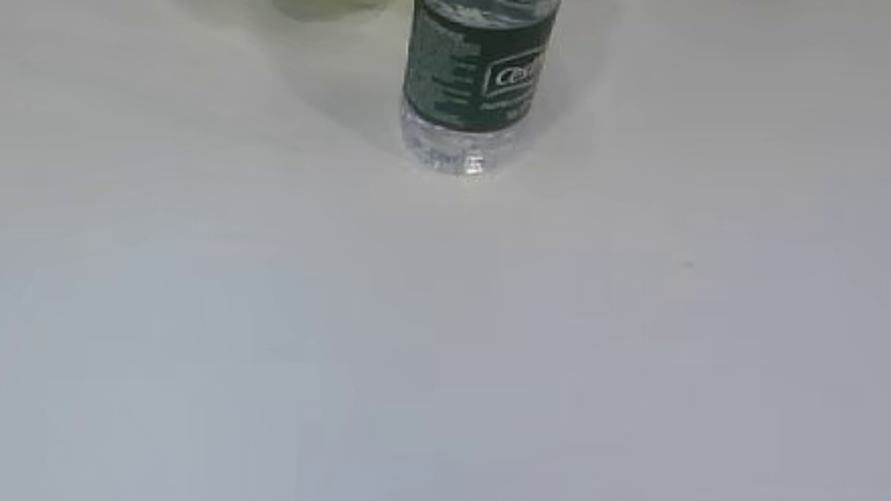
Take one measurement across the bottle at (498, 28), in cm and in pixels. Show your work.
True size ≈ 5.6 cm
Endpoints: (414, 13), (547, 38)
Size in the image = √((547 - 414)² + (38 - 13)²) = 135 px
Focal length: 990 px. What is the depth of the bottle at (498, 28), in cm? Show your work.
Depth = focal length · true size / size in the image = 990 · 5.6 / 135 = 41.1 cm
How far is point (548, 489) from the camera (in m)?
0.371
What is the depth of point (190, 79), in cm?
50.6
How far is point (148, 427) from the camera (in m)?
0.385
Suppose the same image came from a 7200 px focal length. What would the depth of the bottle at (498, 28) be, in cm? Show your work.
Depth = focal length · true size / size in the image = 7200 · 5.6 / 135 = 298.7 cm
